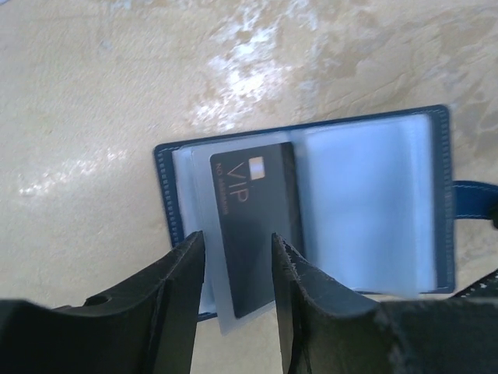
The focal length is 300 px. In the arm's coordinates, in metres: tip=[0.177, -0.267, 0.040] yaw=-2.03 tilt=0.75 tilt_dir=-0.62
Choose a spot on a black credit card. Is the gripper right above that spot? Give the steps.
Black credit card: pixel (254, 181)
Where the gripper would land: (235, 235)
Gap right in the picture ≈ 0.011 m
Gap up in the picture ≈ 0.028 m
Picture right, in the arm's axes = (cos(yaw), sin(yaw)) = (cos(-2.03), sin(-2.03)) = (-0.443, -0.896)
Picture up, in the arm's axes = (-sin(yaw), cos(yaw)) = (0.896, -0.443)
Move = gap right * picture right + gap up * picture up = 0.011 * (-0.443, -0.896) + 0.028 * (0.896, -0.443) = (0.020, -0.022) m
Goal = tip + move = (0.177, -0.267) + (0.020, -0.022) = (0.197, -0.289) m
Distance to move = sqrt(0.020^2 + (-0.022)^2) = 0.030 m
Lined up (within 0.02 m)? 0.030 >= 0.02, so no
